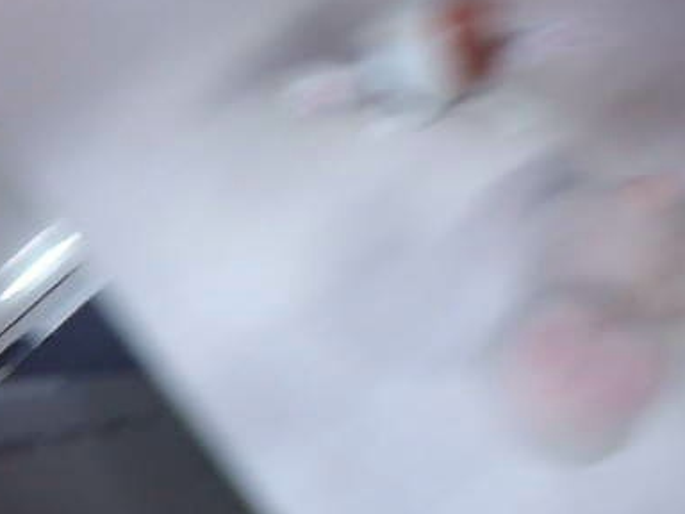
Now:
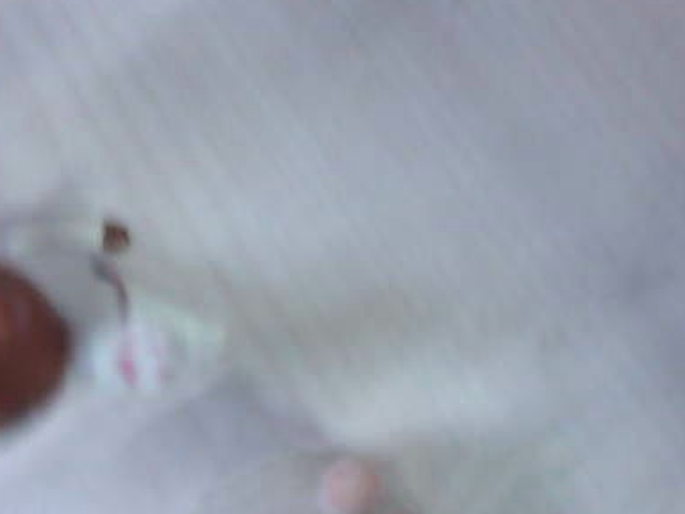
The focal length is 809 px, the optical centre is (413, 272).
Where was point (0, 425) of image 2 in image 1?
[455, 100]
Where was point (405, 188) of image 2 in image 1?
[669, 16]
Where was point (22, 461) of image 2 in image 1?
[391, 204]
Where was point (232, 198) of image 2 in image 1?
[542, 25]
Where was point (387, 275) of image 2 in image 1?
[652, 80]
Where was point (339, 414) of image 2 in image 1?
[612, 181]
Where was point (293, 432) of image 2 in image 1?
[577, 192]
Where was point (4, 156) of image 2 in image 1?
out of view
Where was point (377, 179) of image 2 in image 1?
[648, 10]
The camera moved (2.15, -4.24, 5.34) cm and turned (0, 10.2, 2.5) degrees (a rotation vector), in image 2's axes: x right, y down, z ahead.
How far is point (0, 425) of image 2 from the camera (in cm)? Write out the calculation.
Match in image 1: (455, 100)
Lens distortion: small
Without the rotation = (455, 100) rotated by (0, -10.2, -2.5) degrees = (303, 100)
Disparity in y = 100 - 425 = -325 px
Pixels from centre = 100 - 272 = -172 px
Depth = (focal length * move down - pixels from centre * move ahead) / disparity = (809 * (-4.24) - (-172) * 5.34) / (-325) = (-3430.16 - (-918.48)) / (-325) = -2511.68 / (-325) = 7.7 cm
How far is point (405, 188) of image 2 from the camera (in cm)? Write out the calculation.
Match in image 1: (669, 16)
Lens distortion: small
Without the rotation = (669, 16) rotated by (0, -10.2, -2.5) degrees = (507, 18)
Disparity in y = 18 - 188 = -170 px
Pixels from centre = 18 - 272 = -254 px
Depth = (focal length * move down - pixels from centre * move ahead) / disparity = (809 * (-4.24) - (-254) * 5.34) / (-170) = (-3430.16 - (-1356.36)) / (-170) = -2073.8 / (-170) = 12.2 cm
